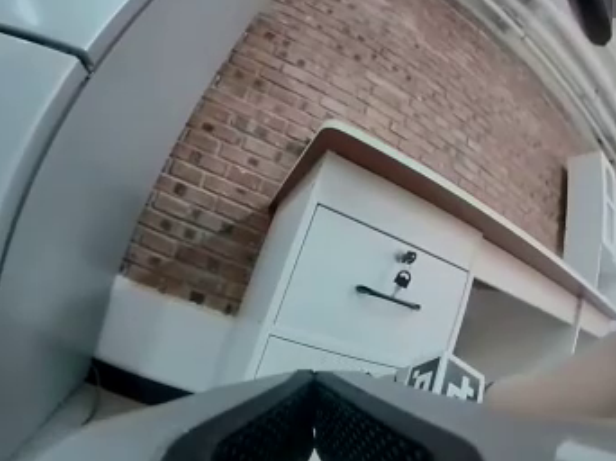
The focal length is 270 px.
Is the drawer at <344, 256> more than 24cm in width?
no
